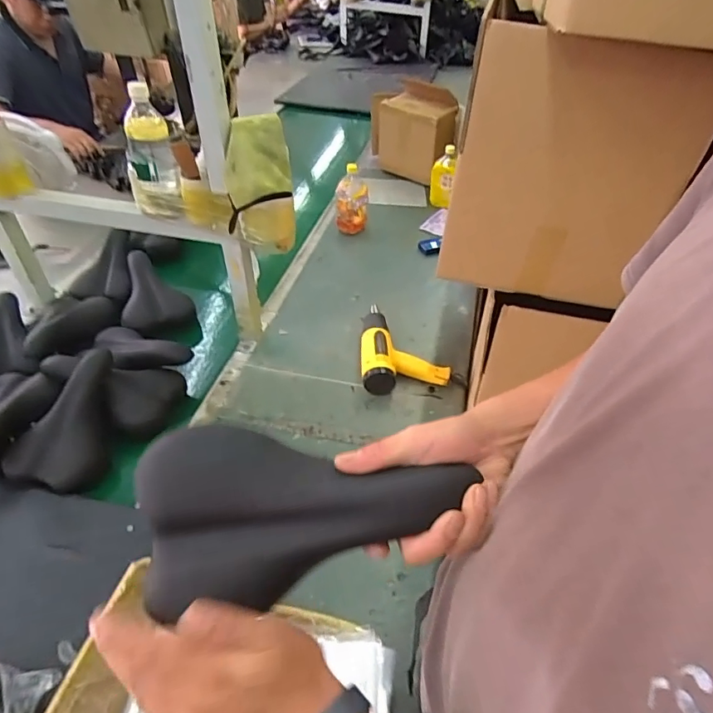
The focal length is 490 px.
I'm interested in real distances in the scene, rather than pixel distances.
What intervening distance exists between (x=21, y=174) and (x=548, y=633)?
1.23 m

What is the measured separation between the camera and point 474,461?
391mm

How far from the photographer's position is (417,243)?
148.2cm

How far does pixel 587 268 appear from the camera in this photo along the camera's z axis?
0.69 meters

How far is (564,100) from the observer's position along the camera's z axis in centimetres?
56.6

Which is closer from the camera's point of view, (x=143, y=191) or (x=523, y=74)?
(x=523, y=74)

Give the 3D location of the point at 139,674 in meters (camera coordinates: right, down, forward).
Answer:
(-0.145, 0.216, 0.342)

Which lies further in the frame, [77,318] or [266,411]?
[77,318]

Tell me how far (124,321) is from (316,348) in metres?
0.43

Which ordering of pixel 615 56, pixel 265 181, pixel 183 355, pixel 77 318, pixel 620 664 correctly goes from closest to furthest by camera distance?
pixel 620 664, pixel 615 56, pixel 265 181, pixel 183 355, pixel 77 318

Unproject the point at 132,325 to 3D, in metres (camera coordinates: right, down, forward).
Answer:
(-0.492, -0.068, 1.132)

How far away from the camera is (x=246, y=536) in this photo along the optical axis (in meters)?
0.36

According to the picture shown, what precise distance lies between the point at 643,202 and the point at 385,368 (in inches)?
21.74

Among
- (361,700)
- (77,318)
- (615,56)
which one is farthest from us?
(77,318)

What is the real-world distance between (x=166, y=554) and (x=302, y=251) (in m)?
1.17

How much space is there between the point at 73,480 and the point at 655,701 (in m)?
0.93

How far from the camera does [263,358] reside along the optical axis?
1.12 m

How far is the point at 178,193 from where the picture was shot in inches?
37.92

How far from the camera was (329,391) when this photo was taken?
1055 mm

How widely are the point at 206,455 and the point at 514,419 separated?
25.8 cm

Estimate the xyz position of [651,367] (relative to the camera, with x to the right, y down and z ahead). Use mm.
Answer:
(147, 5, 231)

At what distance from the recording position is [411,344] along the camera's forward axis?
1.15 m
